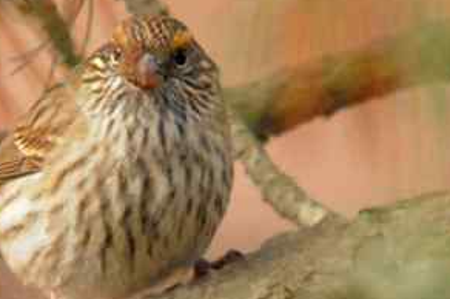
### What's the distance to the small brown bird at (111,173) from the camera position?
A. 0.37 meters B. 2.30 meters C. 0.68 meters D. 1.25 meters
C. 0.68 meters

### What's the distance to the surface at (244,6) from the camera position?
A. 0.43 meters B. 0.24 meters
A. 0.43 meters

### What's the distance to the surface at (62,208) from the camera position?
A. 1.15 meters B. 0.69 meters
B. 0.69 meters

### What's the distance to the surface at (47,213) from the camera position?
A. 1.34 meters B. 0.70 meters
B. 0.70 meters

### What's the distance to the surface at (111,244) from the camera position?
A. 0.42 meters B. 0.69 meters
B. 0.69 meters

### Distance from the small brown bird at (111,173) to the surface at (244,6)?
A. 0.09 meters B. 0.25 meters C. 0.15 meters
B. 0.25 meters

